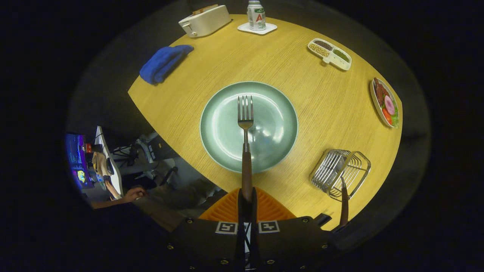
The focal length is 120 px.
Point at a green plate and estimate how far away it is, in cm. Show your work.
Pixel: (219, 128)
Endpoints: (199, 127), (298, 127)
Size in pixels = 298 - 199 = 99 px
True size ~ 20.8 cm
Distance from the camera = focal length * true size / size in pixels = 120 * 20.8 / 99 = 25.2 cm
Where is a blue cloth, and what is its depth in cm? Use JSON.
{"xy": [163, 62], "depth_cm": 23.5}
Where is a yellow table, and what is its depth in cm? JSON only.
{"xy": [295, 75], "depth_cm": 25.9}
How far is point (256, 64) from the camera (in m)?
0.272
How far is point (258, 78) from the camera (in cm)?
27.1
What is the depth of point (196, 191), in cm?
57.5
